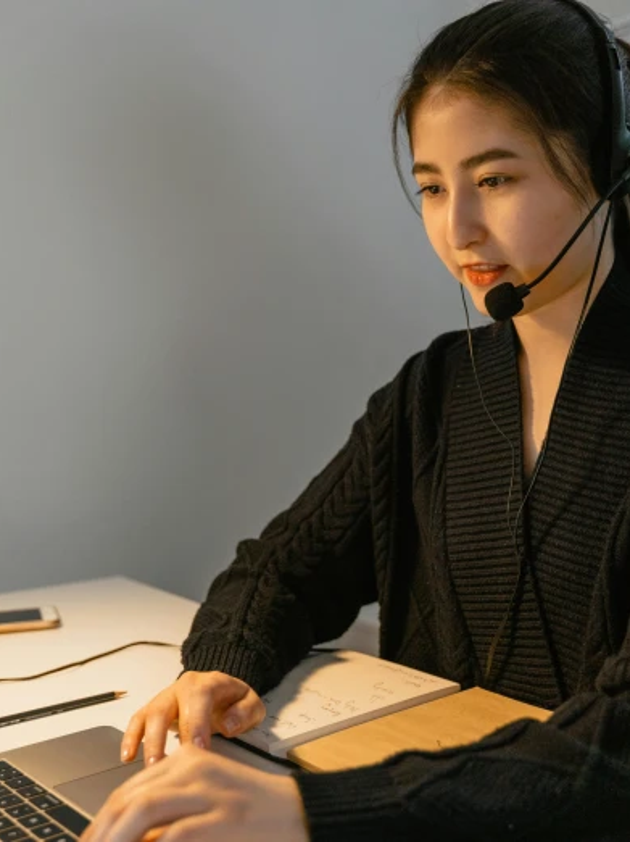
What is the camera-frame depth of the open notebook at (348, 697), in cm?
77.4
